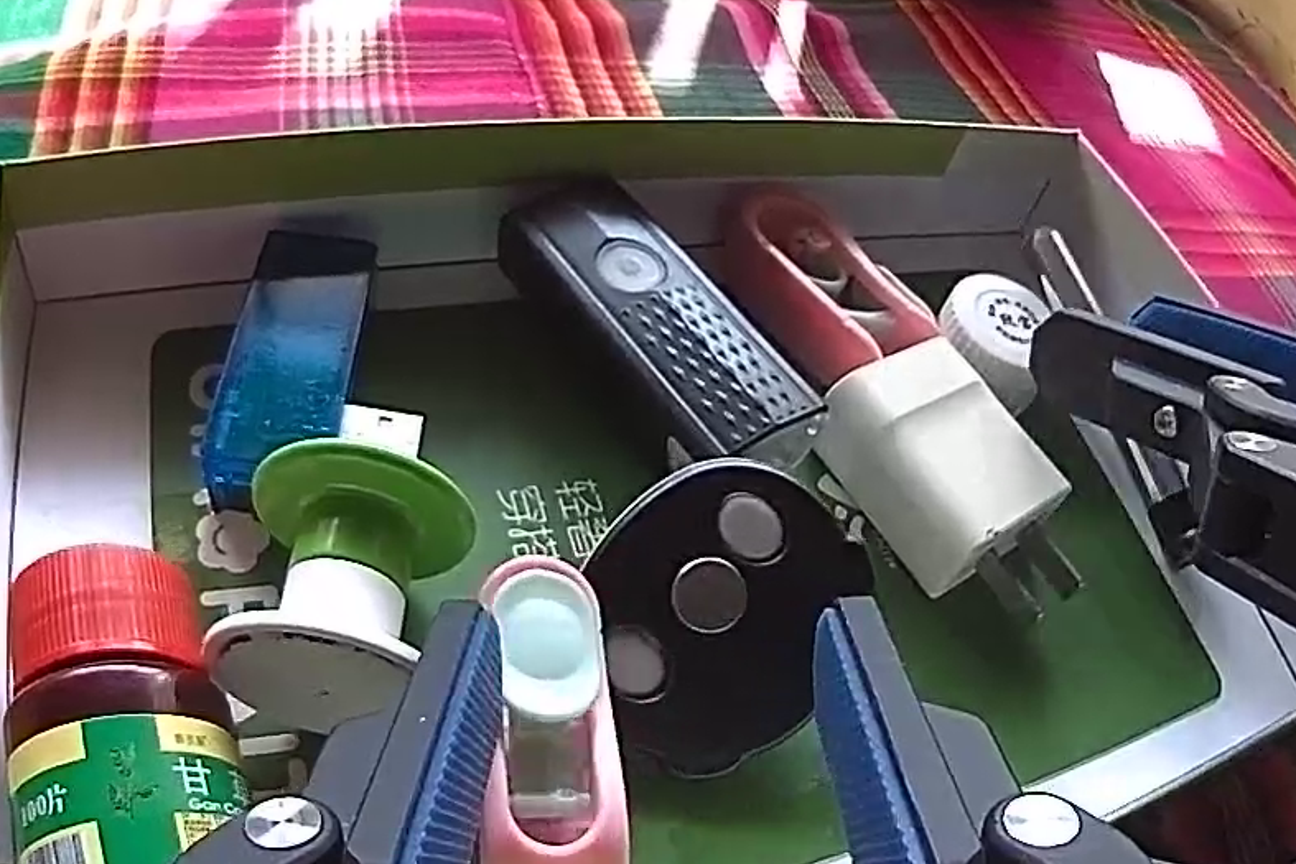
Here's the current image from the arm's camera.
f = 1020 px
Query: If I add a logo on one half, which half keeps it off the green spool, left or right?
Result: right
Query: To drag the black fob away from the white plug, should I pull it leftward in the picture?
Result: yes
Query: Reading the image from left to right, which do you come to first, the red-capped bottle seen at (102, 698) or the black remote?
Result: the red-capped bottle
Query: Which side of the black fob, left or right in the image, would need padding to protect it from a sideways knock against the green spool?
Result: left
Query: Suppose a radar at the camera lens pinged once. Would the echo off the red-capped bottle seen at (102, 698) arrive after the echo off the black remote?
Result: no
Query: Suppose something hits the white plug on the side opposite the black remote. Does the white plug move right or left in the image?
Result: left
